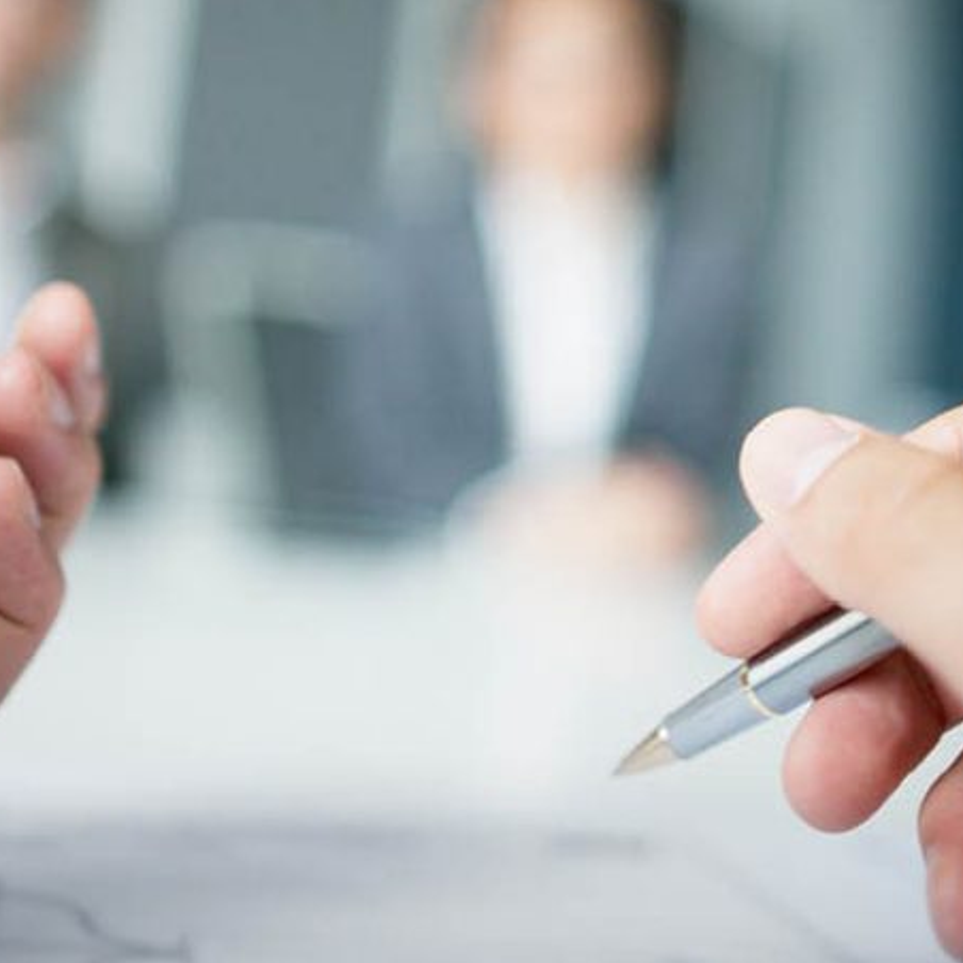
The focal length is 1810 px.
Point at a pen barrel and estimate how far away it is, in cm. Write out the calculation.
Location: (780, 680)
Opposite edges: (667, 740), (880, 625)
Span in the image = √((880 - 667)² + (740 - 625)²) = 242 px
Real span ≈ 3.2 cm
Depth = focal length × real span / span in the image = 1810 × 3.2 / 242 = 23.9 cm
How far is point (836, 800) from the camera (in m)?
0.248
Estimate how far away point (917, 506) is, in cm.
21.7
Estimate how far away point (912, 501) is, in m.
0.218
